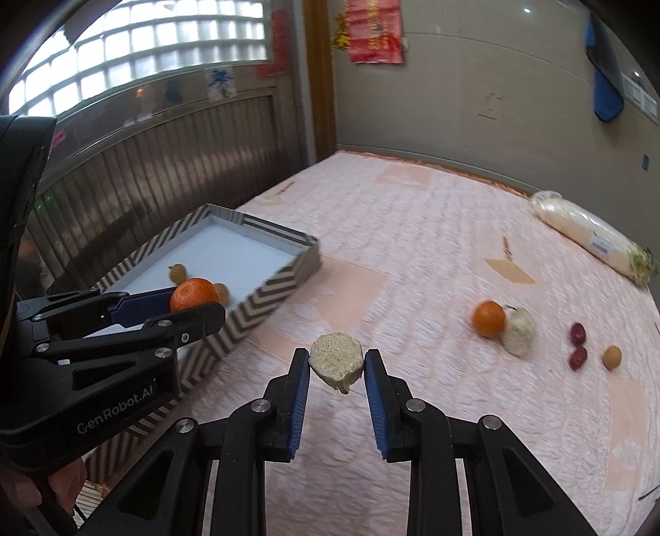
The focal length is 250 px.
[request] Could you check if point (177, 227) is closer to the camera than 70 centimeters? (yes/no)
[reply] yes
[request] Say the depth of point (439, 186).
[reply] Roughly 43.4 centimeters from the viewpoint.
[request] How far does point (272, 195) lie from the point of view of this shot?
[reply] About 43.1 centimeters.
